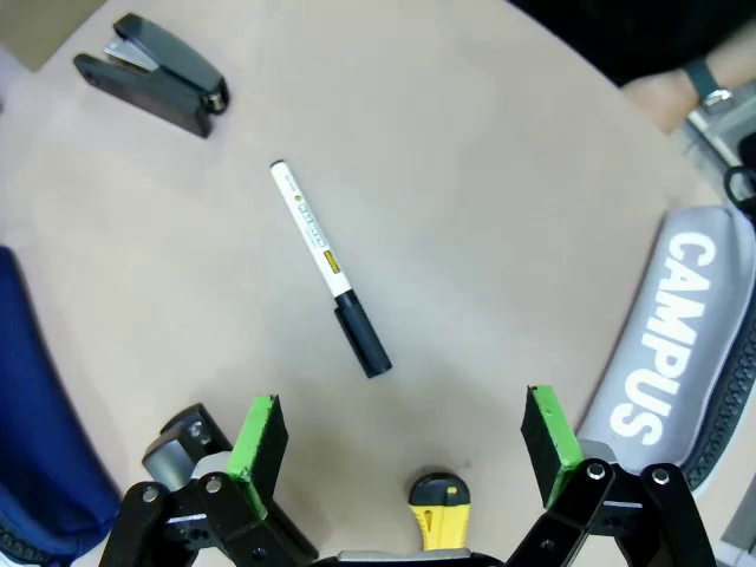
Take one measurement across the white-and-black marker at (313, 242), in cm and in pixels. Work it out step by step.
Physical span ≈ 13.8 cm
Opposite edges: (273, 163), (380, 372)
Apparent span = √((380 - 273)² + (372 - 163)²) = 235 px
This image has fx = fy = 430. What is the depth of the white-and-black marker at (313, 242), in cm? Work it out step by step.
Depth = focal length × physical span / apparent span = 430 × 13.8 / 235 = 25.3 cm
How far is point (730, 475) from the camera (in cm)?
27.0
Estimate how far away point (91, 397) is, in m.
0.223
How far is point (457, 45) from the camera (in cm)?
27.3
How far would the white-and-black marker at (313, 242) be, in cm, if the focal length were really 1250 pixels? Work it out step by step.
Depth = focal length × physical span / apparent span = 1250 × 13.8 / 235 = 73.4 cm
